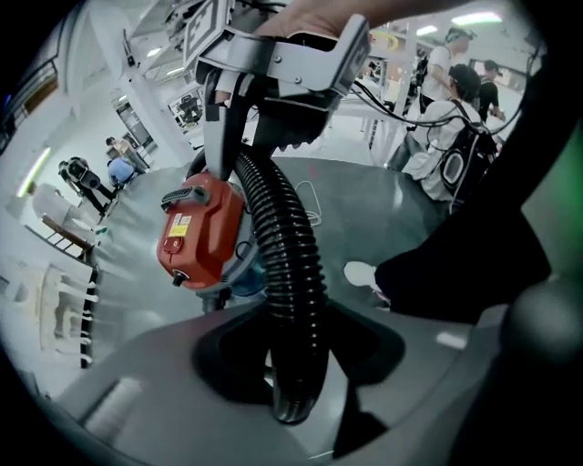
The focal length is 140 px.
Operator: what depth is the hose located at [293, 258] at
Measure in mm. No need to be exact.
Robot: It's about 78 millimeters away.
Operator: For this image, determine the depth of the spot at pixel [209, 223]. Measure in mm. No need to be exact.
Robot: I'd say 256 millimeters.
Operator: Can you estimate how far the hose located at [293, 258] is from the spot at pixel [179, 304]? Measure in mm. No need to be exact.
Robot: I'd say 910 millimeters.
Operator: Camera-wise, the spot at pixel [183, 146] or the spot at pixel [344, 262], which is closer?
Robot: The spot at pixel [344, 262] is closer to the camera.
Operator: Of the spot at pixel [302, 192] and the spot at pixel [241, 201], which sits deeper in the scene?
Robot: The spot at pixel [302, 192] is the more distant one.
Operator: Does the spot at pixel [179, 304] appear deeper in the image than the spot at pixel [310, 167]?
Robot: nope
